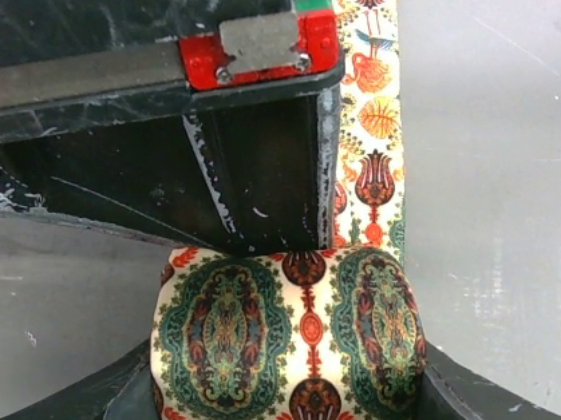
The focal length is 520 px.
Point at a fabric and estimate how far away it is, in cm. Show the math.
Location: (295, 345)
Opposite edges: (151, 345), (423, 343)
Size in the image = sqrt((423 - 151)**2 + (345 - 343)**2) = 272 px
Physical size ~ 5.8 cm
Distance = focal length * physical size / size in the image = 520 * 5.8 / 272 = 11.1 cm
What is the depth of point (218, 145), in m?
0.093
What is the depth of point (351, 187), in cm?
12.8
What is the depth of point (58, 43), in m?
0.061
